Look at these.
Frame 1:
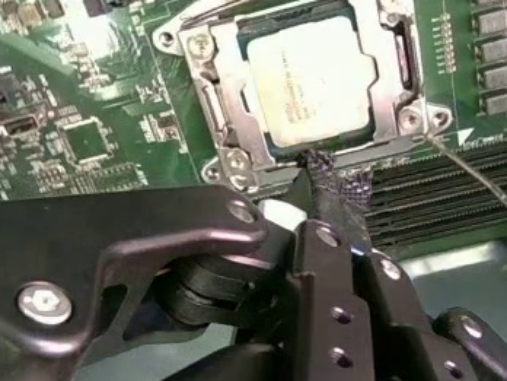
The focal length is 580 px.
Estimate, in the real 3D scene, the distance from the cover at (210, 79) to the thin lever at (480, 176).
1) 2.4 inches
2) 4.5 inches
2
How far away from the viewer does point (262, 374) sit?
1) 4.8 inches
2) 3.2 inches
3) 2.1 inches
2
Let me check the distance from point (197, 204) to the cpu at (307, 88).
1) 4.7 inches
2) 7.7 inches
1
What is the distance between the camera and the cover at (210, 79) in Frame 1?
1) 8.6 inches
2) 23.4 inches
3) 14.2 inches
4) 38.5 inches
1
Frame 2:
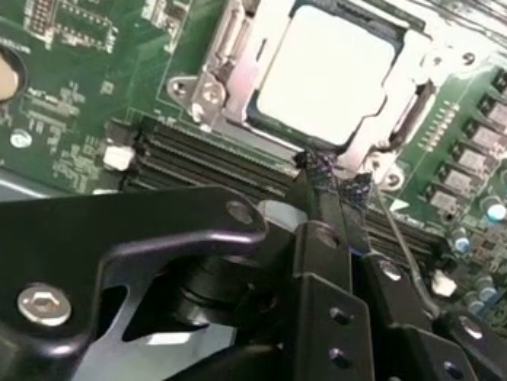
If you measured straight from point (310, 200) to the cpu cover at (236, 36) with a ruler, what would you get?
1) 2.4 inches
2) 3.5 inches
2
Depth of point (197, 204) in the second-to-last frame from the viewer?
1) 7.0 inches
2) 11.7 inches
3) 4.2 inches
3
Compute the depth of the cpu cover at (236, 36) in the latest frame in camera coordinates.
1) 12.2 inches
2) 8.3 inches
2
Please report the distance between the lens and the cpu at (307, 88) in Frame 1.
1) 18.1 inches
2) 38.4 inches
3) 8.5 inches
3
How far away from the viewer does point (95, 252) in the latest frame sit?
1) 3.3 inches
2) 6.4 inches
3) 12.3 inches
1
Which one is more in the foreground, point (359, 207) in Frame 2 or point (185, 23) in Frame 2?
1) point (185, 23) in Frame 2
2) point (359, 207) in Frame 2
2
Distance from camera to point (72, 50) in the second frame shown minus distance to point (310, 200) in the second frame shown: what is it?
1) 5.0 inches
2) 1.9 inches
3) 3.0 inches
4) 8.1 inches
3
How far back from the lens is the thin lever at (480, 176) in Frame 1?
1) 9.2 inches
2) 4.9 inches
1
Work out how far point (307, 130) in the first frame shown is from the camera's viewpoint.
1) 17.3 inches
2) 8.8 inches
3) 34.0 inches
2
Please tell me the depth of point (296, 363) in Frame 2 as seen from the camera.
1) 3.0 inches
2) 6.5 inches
1
